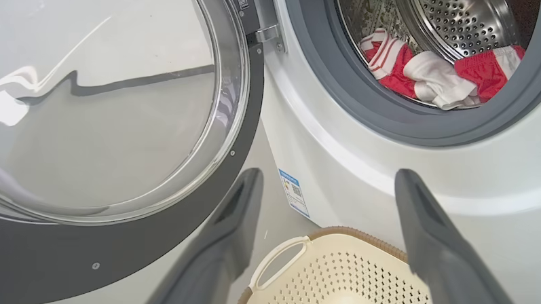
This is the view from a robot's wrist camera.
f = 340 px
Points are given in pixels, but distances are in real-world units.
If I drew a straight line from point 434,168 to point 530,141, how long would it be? approx. 12.0 cm
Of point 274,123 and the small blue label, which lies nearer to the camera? point 274,123
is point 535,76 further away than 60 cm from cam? no
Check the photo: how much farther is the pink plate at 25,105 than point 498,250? pink plate not found
